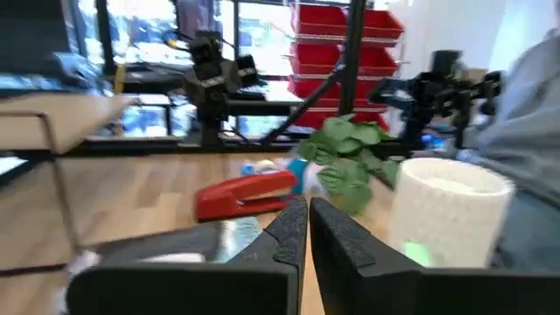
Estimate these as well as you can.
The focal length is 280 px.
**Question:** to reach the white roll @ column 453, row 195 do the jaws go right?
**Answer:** Yes.

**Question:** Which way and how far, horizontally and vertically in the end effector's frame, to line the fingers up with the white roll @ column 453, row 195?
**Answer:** Right by 6.6 inches and down by 3.2 inches.

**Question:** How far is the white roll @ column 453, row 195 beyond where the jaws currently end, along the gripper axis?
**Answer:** About 6.6 inches.

